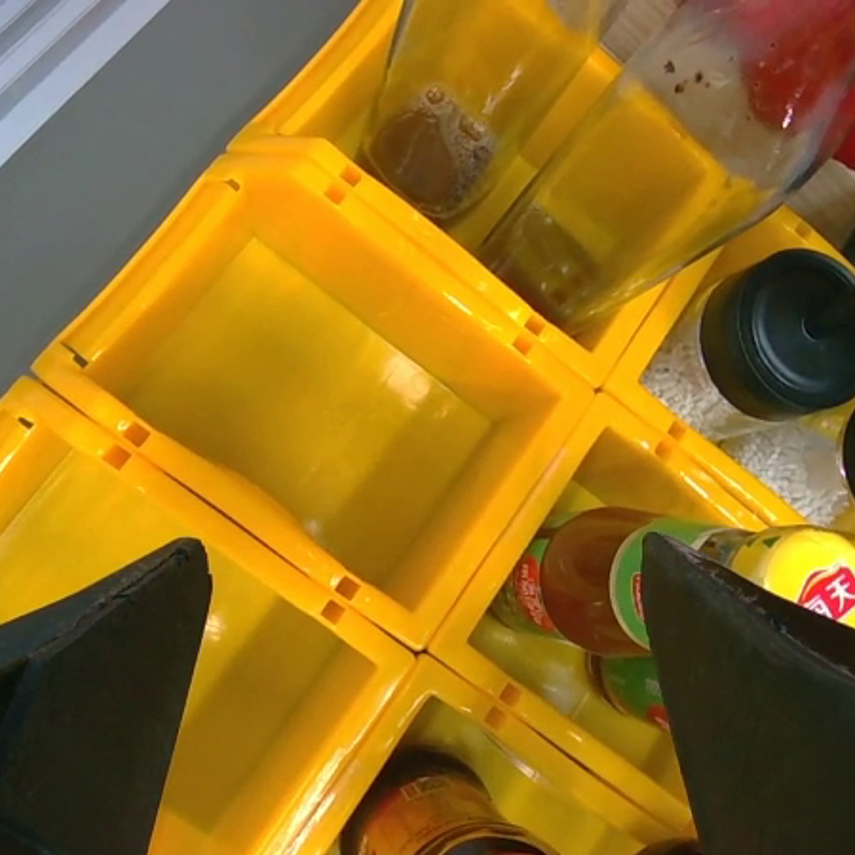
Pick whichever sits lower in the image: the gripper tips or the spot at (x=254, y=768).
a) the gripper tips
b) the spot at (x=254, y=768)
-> b) the spot at (x=254, y=768)
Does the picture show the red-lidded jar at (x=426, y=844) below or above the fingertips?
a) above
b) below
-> b) below
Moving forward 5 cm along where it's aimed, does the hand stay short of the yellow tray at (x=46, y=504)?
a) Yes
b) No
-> a) Yes
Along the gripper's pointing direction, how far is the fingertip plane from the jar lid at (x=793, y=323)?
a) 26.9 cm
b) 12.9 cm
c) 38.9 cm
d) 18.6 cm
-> b) 12.9 cm
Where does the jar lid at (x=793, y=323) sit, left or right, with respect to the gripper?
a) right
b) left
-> a) right
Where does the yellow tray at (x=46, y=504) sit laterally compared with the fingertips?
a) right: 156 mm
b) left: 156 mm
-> b) left: 156 mm
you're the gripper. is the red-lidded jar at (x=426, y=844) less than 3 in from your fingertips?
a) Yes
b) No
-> b) No
